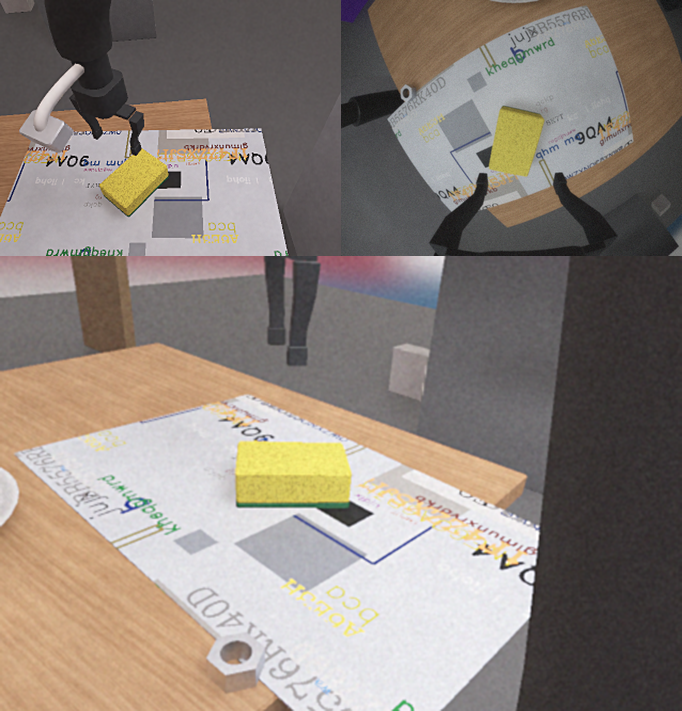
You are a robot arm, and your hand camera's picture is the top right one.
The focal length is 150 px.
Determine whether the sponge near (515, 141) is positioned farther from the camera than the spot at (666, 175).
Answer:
no
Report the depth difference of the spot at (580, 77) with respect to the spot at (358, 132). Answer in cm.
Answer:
-10.9 cm
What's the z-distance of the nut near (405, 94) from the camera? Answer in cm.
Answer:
25.6 cm
